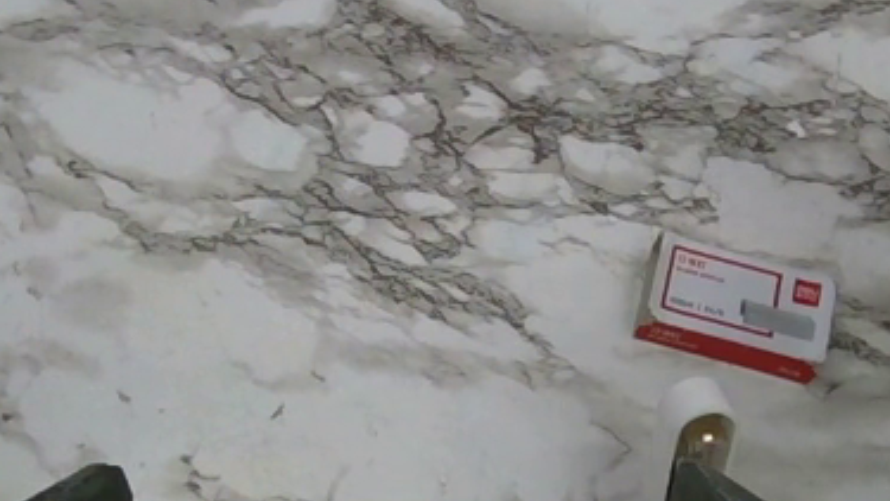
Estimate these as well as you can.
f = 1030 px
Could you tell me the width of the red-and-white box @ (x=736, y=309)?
Looks like 1.5 inches.
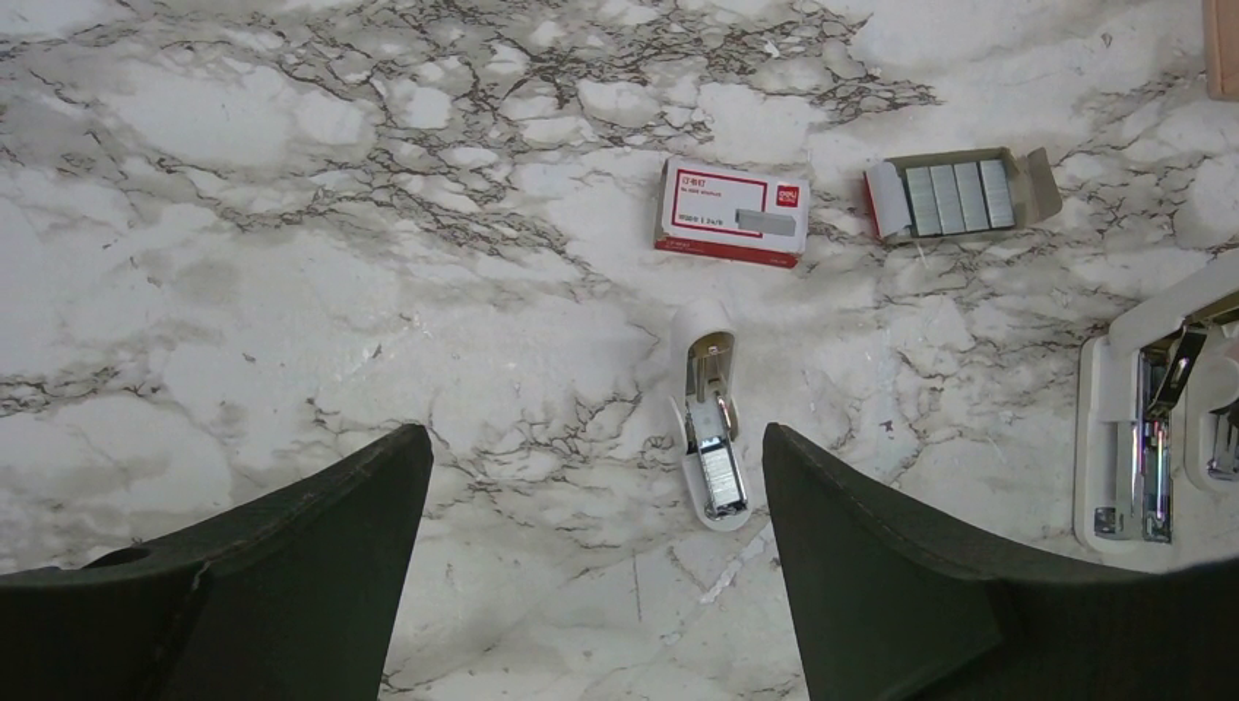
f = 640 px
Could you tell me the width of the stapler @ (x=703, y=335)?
Looks like 1.1 inches.
